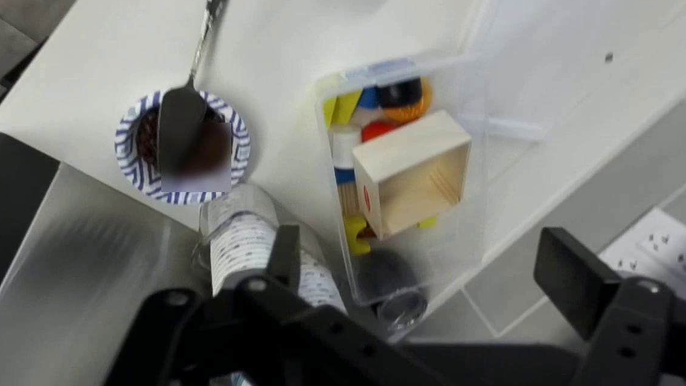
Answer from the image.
viewer distance to the spot at pixel (681, 169) (mm): 600
the spot at pixel (378, 234) depth value (mm): 588
the spot at pixel (266, 310) vs the spot at pixel (565, 303) nearer: spot at pixel (266, 310)
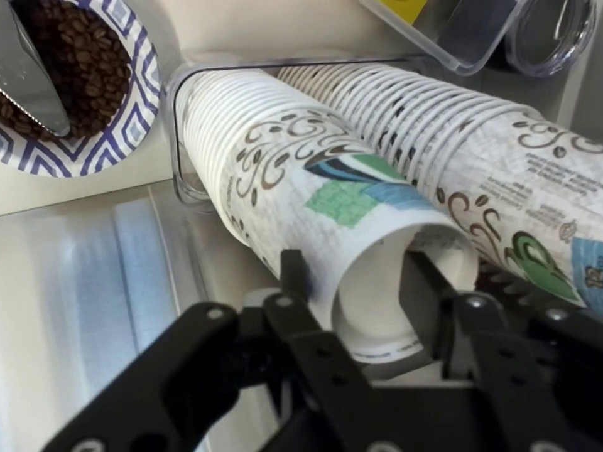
viewer distance to the spot at pixel (161, 66) (mm): 369
the spot at pixel (127, 180) depth value (mm): 406
the spot at pixel (294, 289) vs the spot at pixel (90, 193) nearer: spot at pixel (294, 289)
